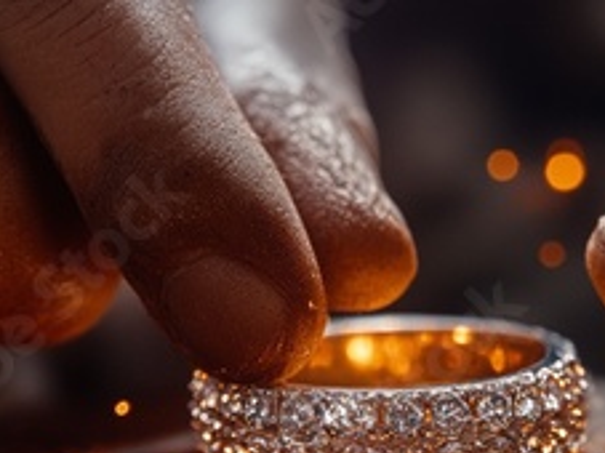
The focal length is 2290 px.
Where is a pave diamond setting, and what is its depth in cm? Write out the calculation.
Position in the image: (401, 425)
Endpoints: (201, 438), (585, 414)
Size in pixels = √((585 - 201)² + (438 - 414)²) = 385 px
True size ≈ 2.1 cm
Depth = focal length · true size / size in pixels = 2290 · 2.1 / 385 = 12.5 cm
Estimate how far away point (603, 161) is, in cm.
18.4
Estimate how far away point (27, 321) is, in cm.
13.4
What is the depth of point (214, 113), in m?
0.12
